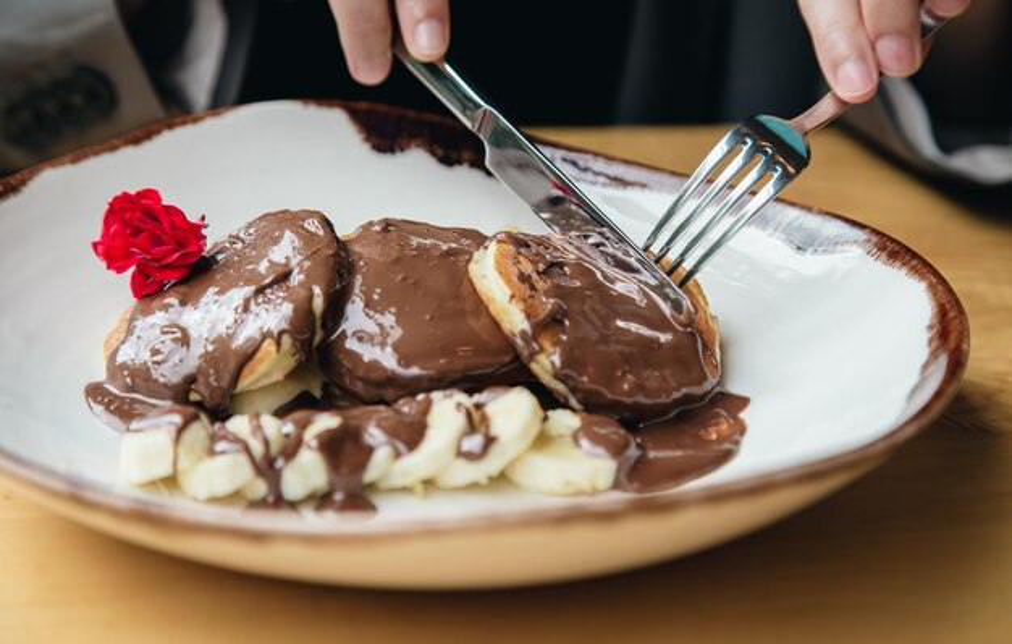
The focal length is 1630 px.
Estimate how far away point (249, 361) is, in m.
0.47
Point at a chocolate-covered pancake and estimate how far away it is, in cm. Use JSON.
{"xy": [231, 314], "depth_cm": 48.6}
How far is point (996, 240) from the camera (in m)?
0.66
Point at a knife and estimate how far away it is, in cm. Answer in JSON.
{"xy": [531, 169], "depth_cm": 53.5}
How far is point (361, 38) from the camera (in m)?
0.53
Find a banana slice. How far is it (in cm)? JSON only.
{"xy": [561, 461], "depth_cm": 45.1}
